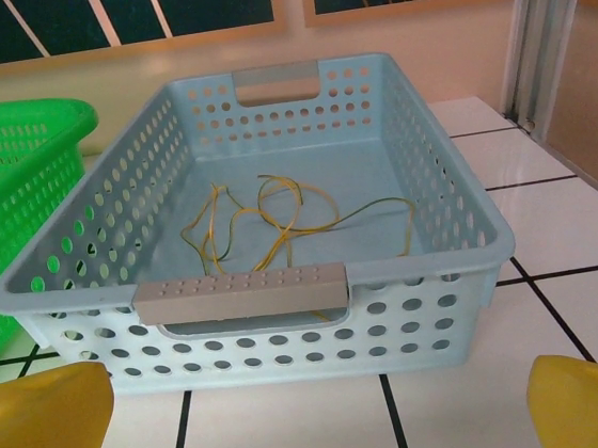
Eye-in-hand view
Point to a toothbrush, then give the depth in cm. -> I can't see the toothbrush here.
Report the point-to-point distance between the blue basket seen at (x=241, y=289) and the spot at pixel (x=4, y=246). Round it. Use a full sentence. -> The 3D distance between the blue basket seen at (x=241, y=289) and the spot at pixel (x=4, y=246) comes to 17 cm.
